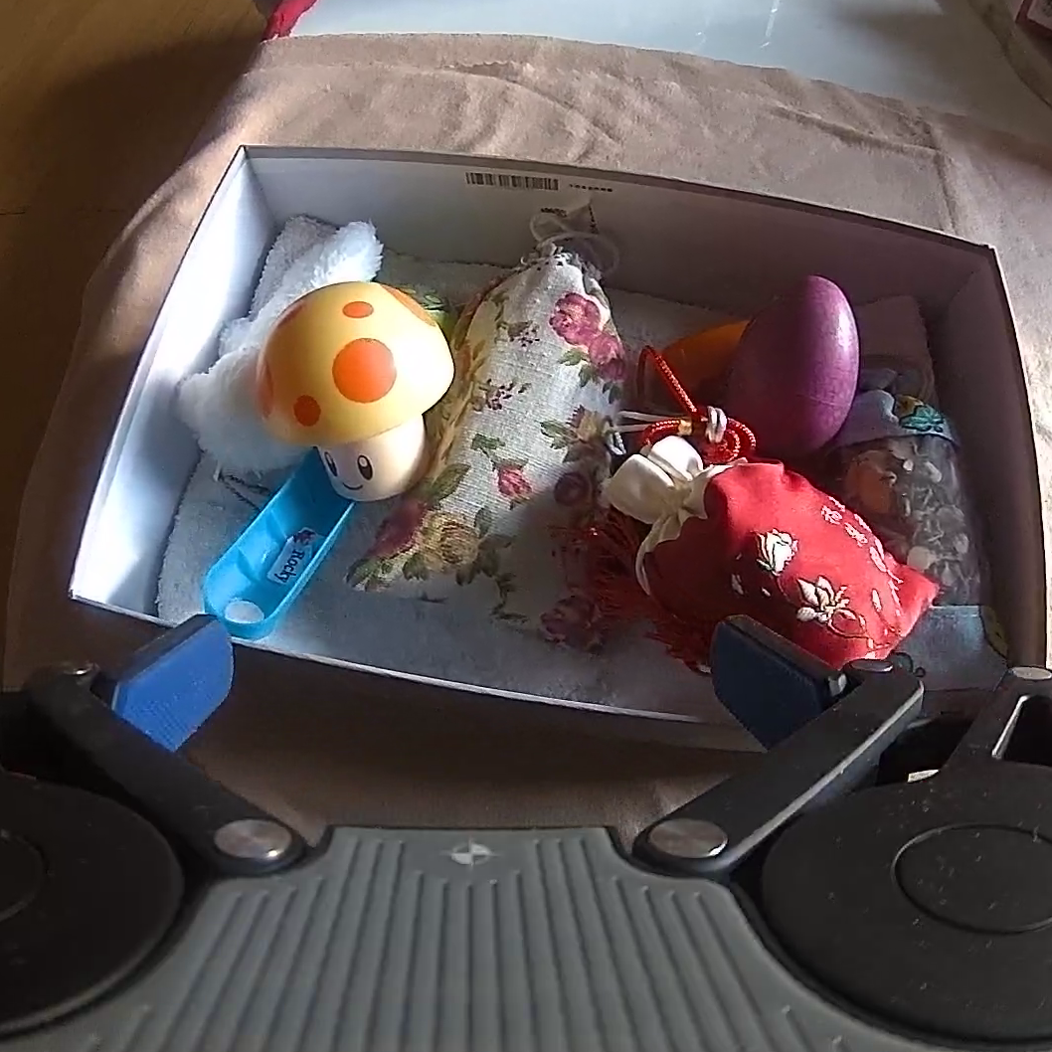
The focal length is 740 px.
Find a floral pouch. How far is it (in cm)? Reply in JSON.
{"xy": [516, 473], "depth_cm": 24.9}
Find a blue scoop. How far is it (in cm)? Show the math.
Pixel: (283, 545)
Endpoints: (251, 523), (311, 575)
Span in the image = sqrt((311 - 251)**2 + (575 - 523)**2) = 79 px
True span ~ 2.8 cm
Distance from the camera = focal length * true span / span in the image = 740 * 2.8 / 79 = 26.2 cm
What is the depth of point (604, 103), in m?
0.463
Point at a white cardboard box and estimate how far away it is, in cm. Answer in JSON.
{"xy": [698, 245], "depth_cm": 30.5}
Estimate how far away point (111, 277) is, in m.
0.421
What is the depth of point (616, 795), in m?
0.277
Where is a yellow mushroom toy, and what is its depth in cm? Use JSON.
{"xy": [355, 361], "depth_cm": 21.8}
